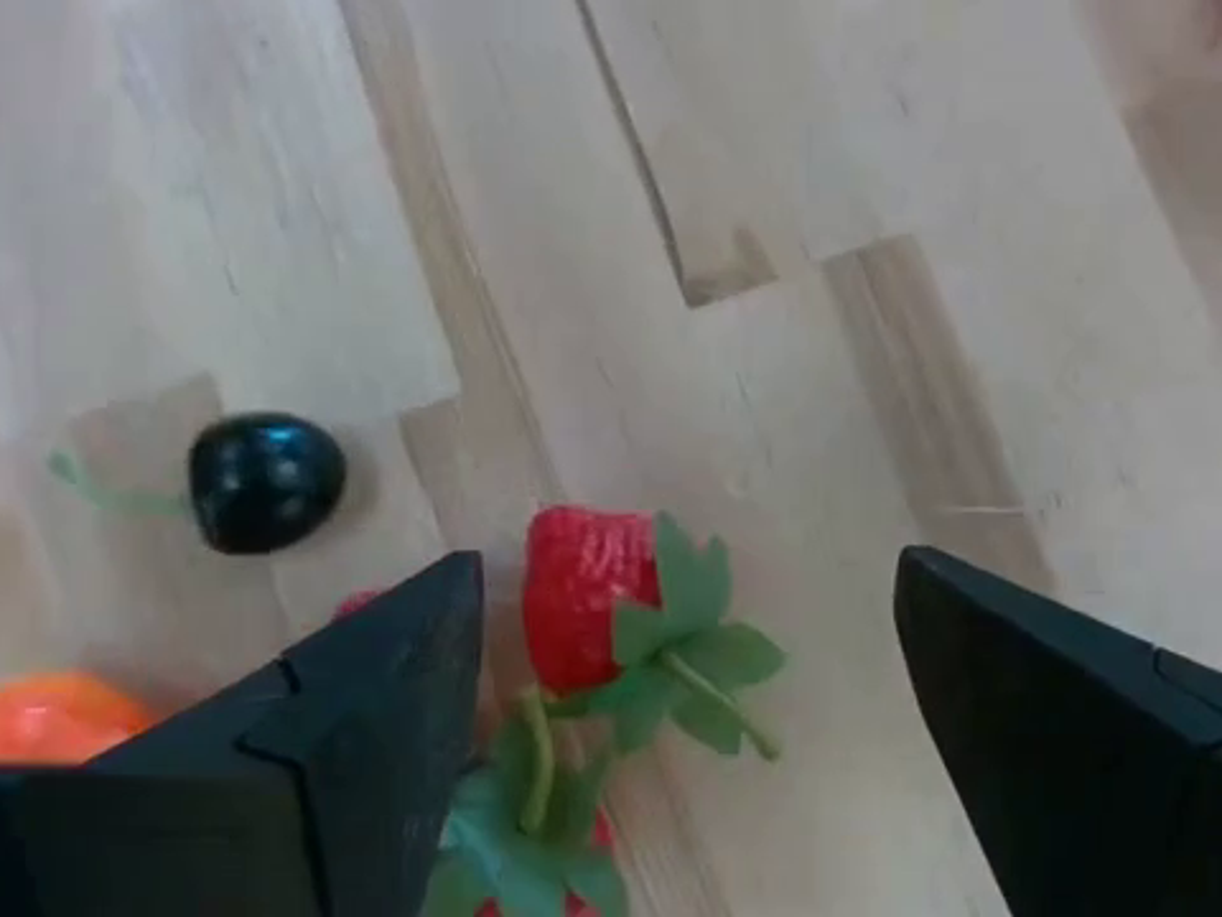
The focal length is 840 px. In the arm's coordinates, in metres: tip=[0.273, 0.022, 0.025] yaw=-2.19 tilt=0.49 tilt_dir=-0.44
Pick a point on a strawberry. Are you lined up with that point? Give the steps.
Strawberry: pixel (594, 592)
Where the gripper would land: (712, 591)
Offset right in the picture: about -0.018 m
Offset up in the picture: about -0.001 m
Picture right, in the arm's axes = (cos(yaw), sin(yaw)) = (cos(-2.19), sin(-2.19)) = (-0.580, -0.814)
Picture up, in the arm's axes = (-sin(yaw), cos(yaw)) = (0.814, -0.580)
Move = offset right * picture right + offset up * picture up = -0.018 * (-0.580, -0.814) + (-0.001) * (0.814, -0.580) = (0.010, 0.015) m
Target = tip + move = (0.273, 0.022) + (0.010, 0.015) = (0.283, 0.037) m
Length of the move = sqrt(0.010^2 + 0.015^2) = 0.018 m
Lined up (within 0.02 m)? 0.018 < 0.02, so yes
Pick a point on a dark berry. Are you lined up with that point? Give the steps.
Dark berry: pixel (268, 482)
Where the gripper would land: (712, 591)
Offset right in the picture: about -0.071 m
Offset up in the picture: about 0.017 m
Picture right, in the arm's axes = (cos(yaw), sin(yaw)) = (cos(-2.19), sin(-2.19)) = (-0.580, -0.814)
Picture up, in the arm's axes = (-sin(yaw), cos(yaw)) = (0.814, -0.580)
Move = offset right * picture right + offset up * picture up = -0.071 * (-0.580, -0.814) + 0.017 * (0.814, -0.580) = (0.055, 0.048) m
Target = tip + move = (0.273, 0.022) + (0.055, 0.048) = (0.328, 0.070) m
Length of the move = sqrt(0.055^2 + 0.048^2) = 0.073 m
Lined up (within 0.02 m)? 0.073 >= 0.02, so no
